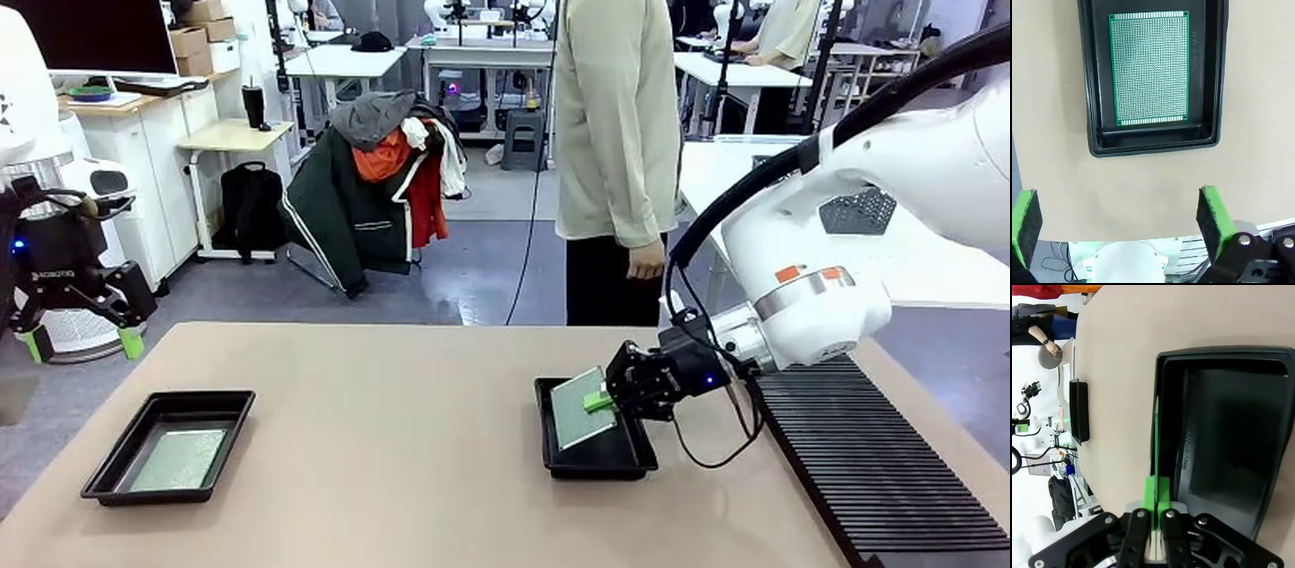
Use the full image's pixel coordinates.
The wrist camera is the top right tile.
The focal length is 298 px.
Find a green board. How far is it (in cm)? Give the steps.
Position in the image: (1150, 68)
Edge pixels: (1112, 70), (1188, 65)
Apparent size = sqrt((1188 - 1112)^2 + (70 - 65)^2) = 76 px
True size ≈ 7.9 cm
Depth = focal length * true size / apparent size = 298 * 7.9 / 76 = 31.0 cm
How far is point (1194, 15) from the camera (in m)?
0.282
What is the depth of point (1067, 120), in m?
0.320
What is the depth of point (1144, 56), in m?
0.296
